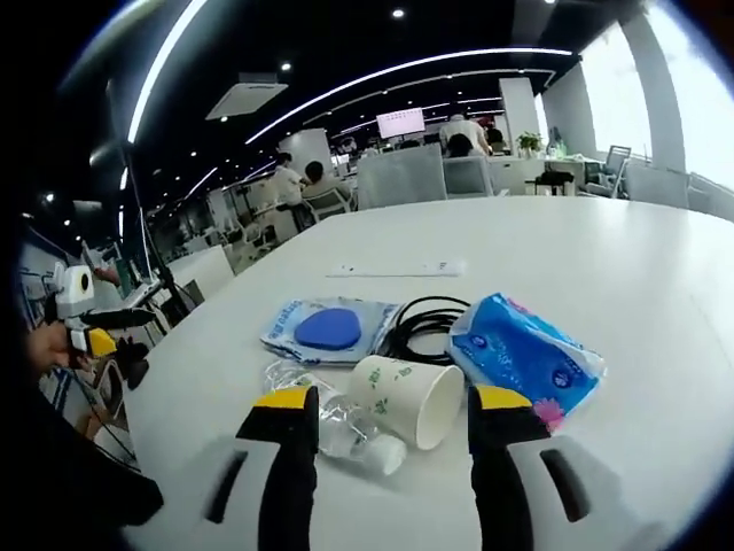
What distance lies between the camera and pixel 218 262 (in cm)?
185.7

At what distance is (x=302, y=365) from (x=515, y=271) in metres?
0.372

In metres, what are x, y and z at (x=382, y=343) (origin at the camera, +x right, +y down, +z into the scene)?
(-0.008, 0.079, 0.299)

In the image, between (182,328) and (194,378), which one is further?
(182,328)

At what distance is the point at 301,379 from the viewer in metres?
0.213

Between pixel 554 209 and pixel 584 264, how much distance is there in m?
0.374

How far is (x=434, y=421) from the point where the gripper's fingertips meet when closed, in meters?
0.073

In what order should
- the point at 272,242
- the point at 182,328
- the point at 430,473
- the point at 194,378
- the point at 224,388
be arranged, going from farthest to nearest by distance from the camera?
1. the point at 272,242
2. the point at 182,328
3. the point at 194,378
4. the point at 224,388
5. the point at 430,473

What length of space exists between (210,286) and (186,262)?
623 millimetres

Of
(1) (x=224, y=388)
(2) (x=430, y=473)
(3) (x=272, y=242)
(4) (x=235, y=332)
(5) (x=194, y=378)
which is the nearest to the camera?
(2) (x=430, y=473)

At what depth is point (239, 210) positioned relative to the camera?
16.305ft

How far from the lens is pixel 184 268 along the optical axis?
1.655 metres

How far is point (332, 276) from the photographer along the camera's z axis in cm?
54.0

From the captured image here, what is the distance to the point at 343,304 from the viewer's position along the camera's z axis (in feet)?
1.277

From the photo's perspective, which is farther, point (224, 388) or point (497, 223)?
point (497, 223)

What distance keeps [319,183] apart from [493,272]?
2.843 meters

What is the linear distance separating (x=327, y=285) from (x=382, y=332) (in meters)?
0.245

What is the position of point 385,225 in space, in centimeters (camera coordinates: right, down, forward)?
(-1.0, -18.5, 80.1)

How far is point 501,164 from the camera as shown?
2505 millimetres

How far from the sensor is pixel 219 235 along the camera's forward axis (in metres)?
4.363

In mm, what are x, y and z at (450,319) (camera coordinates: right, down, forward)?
(80, 51, 309)

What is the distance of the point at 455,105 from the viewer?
14.893 ft

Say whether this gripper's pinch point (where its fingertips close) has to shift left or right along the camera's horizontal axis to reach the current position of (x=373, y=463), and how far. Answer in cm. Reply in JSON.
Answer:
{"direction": "left", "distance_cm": 2.3}

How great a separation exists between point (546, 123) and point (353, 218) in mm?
5446

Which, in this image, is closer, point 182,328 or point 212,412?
point 212,412

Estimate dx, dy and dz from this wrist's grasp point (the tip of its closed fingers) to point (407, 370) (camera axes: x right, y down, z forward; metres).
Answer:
(0.003, 0.014, 0.054)

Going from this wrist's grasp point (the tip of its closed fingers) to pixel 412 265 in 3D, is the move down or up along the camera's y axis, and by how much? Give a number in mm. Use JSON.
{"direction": "up", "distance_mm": 86}
